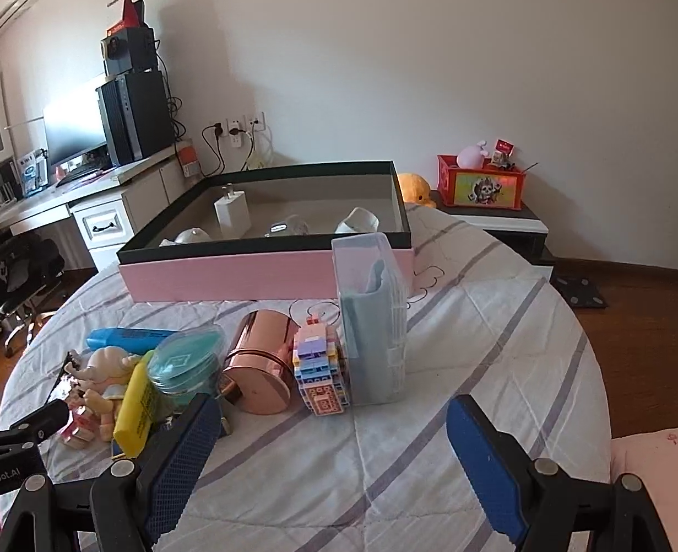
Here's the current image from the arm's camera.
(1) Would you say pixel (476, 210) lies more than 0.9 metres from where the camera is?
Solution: yes
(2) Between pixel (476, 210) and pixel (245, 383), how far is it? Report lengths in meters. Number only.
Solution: 1.23
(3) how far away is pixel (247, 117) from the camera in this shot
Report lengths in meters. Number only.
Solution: 1.33
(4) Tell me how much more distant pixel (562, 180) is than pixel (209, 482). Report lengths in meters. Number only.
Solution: 1.18
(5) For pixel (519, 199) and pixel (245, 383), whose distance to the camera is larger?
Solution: pixel (519, 199)
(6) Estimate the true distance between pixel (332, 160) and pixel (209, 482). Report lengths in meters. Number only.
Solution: 1.41
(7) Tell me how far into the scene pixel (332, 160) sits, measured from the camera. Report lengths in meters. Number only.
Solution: 1.42
